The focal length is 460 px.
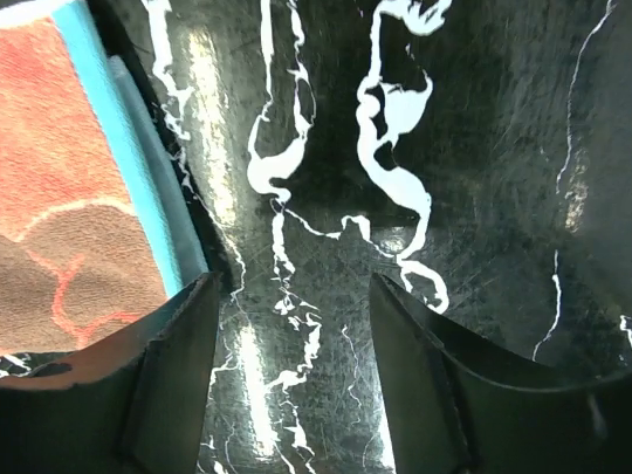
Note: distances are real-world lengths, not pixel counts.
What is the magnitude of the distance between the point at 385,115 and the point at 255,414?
0.157 meters

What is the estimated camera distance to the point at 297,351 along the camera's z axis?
0.202 metres

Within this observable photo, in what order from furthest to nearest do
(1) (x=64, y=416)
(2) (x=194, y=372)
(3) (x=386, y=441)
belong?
(3) (x=386, y=441) > (2) (x=194, y=372) > (1) (x=64, y=416)

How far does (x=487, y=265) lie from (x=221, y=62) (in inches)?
4.61

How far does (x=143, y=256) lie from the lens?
0.171 meters

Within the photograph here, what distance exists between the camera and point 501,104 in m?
0.143

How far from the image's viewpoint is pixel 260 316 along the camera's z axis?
195 mm

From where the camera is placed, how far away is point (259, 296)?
0.622 ft

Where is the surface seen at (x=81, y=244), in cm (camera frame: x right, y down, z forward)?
(-9.1, 0.3, 17.4)

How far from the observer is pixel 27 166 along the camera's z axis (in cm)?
16.2

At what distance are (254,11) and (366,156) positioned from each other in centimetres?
5.8

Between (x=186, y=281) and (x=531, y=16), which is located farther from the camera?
(x=186, y=281)

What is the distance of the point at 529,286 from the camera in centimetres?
17.2

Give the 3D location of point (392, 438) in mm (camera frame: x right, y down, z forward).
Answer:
(19, 50, 115)

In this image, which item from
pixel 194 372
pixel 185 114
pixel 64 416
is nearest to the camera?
pixel 64 416

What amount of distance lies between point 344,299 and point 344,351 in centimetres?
2.8

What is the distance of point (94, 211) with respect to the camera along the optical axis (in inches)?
6.53

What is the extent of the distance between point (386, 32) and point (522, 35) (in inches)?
1.53

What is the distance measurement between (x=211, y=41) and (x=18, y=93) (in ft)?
0.229

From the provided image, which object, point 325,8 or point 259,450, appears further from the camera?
point 259,450

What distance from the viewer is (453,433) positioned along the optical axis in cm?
7.1

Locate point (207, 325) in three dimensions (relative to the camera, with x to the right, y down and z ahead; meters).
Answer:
(-0.030, 0.025, 0.128)

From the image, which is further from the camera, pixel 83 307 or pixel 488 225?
pixel 83 307
